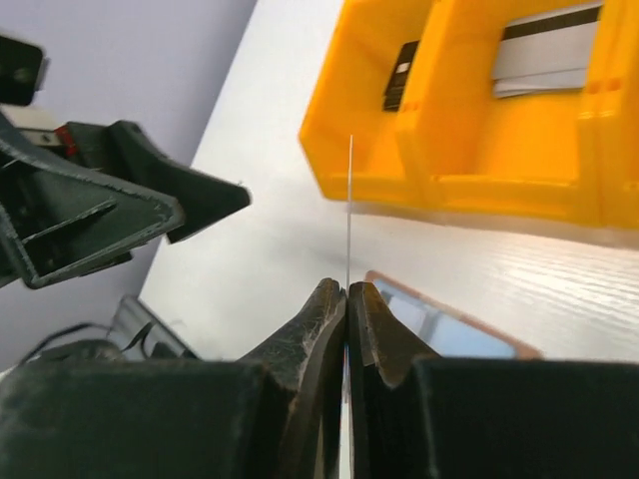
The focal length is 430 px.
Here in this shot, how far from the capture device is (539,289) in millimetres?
267

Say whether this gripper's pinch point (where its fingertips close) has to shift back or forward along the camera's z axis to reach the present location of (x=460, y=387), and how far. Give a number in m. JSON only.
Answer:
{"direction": "back", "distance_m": 0.116}

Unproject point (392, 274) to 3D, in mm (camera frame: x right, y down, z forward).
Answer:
(62, 30, 358)

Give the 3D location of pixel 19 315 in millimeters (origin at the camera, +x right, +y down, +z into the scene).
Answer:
(-448, 115, 680)

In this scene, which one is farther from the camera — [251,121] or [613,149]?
[251,121]

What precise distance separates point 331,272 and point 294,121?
0.748ft

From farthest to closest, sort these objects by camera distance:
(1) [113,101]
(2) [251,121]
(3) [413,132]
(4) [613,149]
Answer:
(1) [113,101] > (2) [251,121] > (3) [413,132] > (4) [613,149]

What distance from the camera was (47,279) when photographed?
234 mm

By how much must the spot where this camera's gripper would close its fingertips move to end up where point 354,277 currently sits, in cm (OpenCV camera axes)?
(2.3, 1.7, 24.1)

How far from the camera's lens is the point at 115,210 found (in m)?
0.236

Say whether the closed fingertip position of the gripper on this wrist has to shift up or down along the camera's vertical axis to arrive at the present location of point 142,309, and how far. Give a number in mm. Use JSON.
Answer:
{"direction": "down", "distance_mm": 88}

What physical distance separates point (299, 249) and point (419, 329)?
0.588ft

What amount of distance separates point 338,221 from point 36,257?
25.7 centimetres

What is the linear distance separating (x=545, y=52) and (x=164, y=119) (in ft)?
2.021

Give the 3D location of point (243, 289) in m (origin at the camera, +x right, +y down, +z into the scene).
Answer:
(-0.089, 0.059, 0.517)

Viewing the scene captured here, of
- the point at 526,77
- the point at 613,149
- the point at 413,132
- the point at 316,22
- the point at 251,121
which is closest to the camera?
the point at 613,149

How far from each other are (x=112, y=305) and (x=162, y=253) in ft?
0.439

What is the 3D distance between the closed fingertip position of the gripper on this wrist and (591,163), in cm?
15.3

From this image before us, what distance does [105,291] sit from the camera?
0.746 metres

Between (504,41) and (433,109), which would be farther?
(504,41)

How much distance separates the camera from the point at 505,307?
0.280 metres

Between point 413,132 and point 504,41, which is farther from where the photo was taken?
point 504,41

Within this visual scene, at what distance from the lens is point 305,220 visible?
0.468m

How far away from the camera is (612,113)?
18.9 centimetres

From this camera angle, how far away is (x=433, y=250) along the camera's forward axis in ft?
1.103

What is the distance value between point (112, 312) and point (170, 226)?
60.2 centimetres

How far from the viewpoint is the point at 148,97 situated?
2.364 ft
